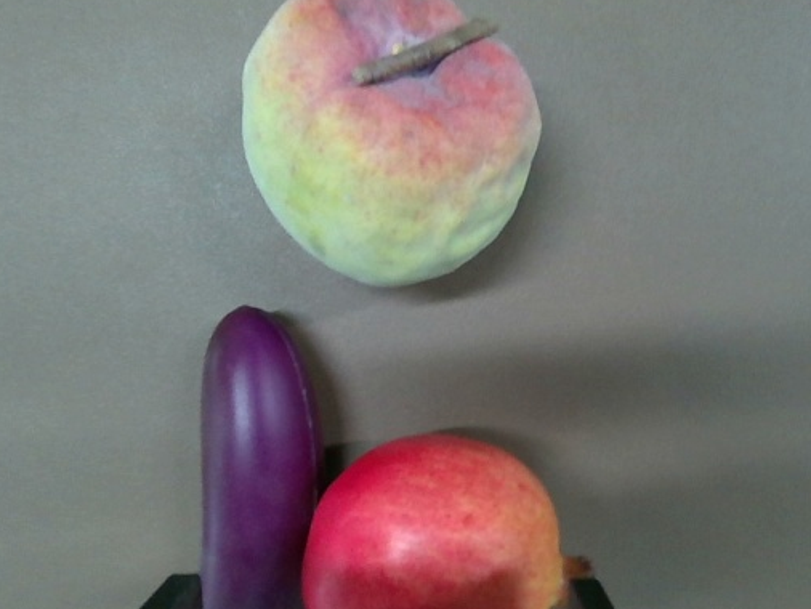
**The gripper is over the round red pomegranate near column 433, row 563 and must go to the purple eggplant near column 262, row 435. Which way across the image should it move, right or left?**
Left.

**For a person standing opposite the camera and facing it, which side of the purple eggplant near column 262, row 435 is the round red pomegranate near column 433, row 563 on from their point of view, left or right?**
Left.

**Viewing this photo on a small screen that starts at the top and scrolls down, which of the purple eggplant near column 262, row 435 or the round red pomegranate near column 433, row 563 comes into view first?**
The purple eggplant.

